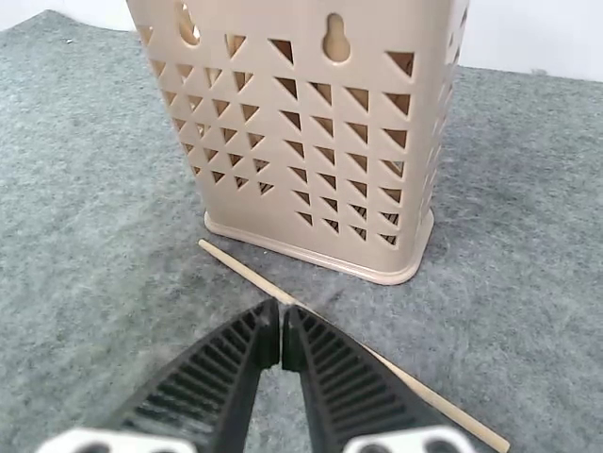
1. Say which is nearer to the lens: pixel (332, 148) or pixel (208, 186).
pixel (332, 148)
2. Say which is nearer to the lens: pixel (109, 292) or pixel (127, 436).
pixel (127, 436)
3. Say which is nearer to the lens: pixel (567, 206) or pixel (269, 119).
pixel (269, 119)
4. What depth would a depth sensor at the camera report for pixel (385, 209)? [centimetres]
approximately 20.4 centimeters
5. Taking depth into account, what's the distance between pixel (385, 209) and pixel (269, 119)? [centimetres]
approximately 6.9 centimeters
